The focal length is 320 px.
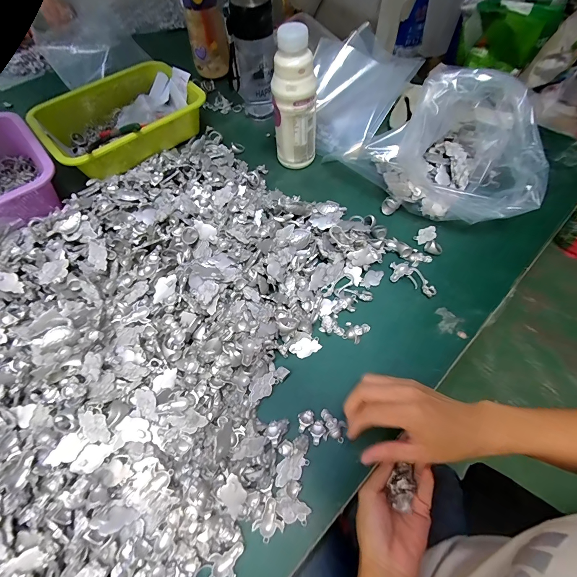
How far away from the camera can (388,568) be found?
288mm

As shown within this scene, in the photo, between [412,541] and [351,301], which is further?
[351,301]

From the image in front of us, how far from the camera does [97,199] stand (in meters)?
0.419

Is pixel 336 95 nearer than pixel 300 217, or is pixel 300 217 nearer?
pixel 300 217

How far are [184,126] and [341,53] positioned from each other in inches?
12.39

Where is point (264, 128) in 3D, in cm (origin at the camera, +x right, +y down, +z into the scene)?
(-4.6, -31.4, 61.8)

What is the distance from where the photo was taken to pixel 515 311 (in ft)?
3.978

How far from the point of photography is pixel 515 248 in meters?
0.446

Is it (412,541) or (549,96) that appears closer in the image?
(412,541)

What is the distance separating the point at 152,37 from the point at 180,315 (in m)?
0.700

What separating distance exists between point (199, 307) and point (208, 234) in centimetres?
10.1

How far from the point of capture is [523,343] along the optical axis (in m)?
1.166

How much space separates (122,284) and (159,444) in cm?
18.3

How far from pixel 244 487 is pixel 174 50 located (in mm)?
847

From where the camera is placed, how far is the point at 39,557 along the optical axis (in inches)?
10.87

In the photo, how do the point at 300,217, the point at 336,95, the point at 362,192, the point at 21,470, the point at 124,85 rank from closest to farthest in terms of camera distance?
the point at 21,470 → the point at 300,217 → the point at 362,192 → the point at 336,95 → the point at 124,85

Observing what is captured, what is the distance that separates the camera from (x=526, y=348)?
1158 mm

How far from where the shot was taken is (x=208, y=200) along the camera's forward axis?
428 millimetres

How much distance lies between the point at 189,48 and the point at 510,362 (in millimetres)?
1353

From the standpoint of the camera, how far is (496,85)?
42.0cm

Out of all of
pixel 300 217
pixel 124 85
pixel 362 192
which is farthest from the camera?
pixel 124 85

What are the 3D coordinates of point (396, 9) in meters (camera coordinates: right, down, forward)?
(0.197, -0.508, 0.575)

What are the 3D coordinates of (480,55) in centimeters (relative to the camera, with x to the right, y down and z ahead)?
(78.5, -95.3, 128.9)
